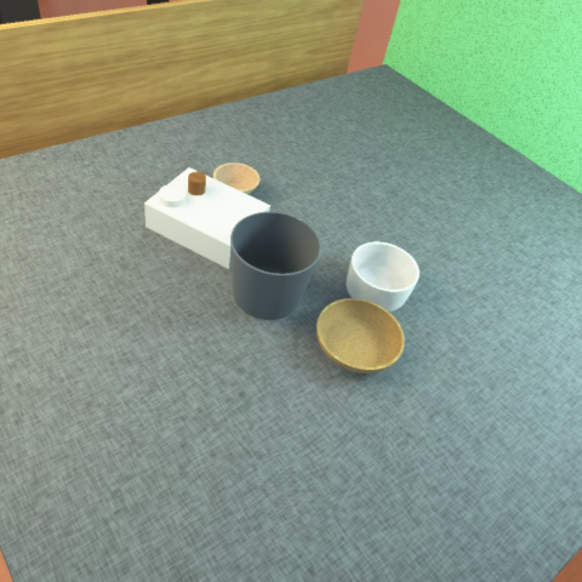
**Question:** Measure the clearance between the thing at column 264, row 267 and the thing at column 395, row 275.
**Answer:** 7.6cm

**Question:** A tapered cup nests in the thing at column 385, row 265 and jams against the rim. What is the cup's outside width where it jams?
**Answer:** 10.8cm

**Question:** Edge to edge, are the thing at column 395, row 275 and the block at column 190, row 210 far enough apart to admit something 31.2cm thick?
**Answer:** nope

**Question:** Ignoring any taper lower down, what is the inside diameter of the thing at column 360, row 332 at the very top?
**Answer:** 13.1cm

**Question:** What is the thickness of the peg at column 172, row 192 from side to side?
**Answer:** 4.6cm

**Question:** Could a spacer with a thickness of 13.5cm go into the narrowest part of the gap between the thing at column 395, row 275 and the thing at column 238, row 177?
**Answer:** yep

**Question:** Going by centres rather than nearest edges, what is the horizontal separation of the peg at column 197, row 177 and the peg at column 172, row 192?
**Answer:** 5.1cm

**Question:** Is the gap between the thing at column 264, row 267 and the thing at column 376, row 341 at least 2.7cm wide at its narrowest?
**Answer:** yep

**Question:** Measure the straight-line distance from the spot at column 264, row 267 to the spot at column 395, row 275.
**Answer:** 23.6cm

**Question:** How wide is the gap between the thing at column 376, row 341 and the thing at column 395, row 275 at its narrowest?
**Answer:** 0.8cm

